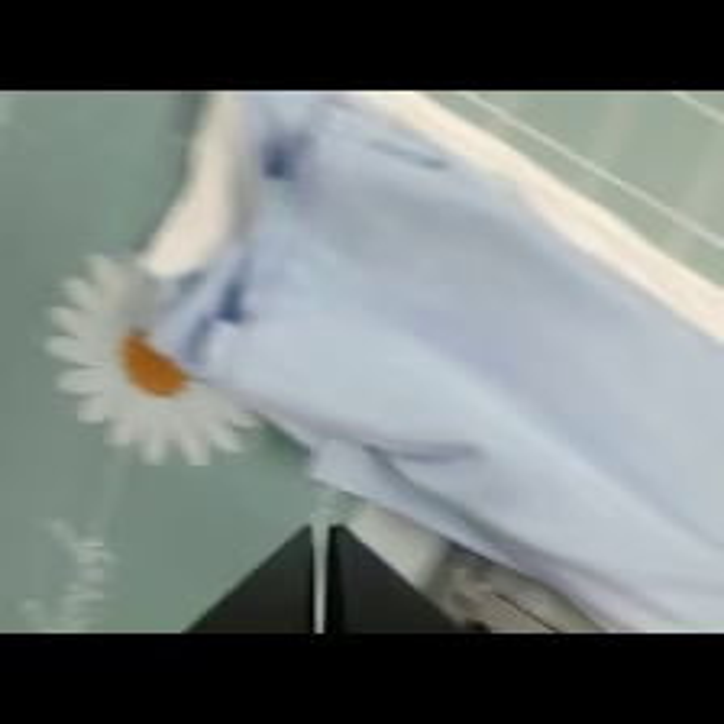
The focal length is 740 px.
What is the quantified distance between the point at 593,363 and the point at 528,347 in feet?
0.119

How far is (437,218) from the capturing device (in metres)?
0.400

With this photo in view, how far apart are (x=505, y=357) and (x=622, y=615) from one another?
0.526 ft

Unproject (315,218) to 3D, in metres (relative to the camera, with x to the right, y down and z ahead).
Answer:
(0.000, -0.102, 0.409)

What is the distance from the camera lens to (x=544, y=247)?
0.399 metres

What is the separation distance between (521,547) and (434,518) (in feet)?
0.167

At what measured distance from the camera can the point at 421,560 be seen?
1.480 ft

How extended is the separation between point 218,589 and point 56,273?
219 mm

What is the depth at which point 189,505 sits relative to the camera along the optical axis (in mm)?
461

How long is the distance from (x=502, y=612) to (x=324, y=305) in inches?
8.48

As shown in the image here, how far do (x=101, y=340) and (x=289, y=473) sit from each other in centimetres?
13.8

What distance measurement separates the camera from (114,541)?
0.474 m

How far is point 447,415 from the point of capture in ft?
1.328

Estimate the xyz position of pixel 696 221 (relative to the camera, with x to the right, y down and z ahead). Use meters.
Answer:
(0.207, -0.098, 0.403)

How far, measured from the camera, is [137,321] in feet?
1.446

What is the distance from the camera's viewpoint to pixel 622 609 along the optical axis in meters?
0.417

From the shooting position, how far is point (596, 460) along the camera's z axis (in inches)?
16.17

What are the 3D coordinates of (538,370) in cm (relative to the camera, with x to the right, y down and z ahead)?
(12.3, -1.8, 40.8)
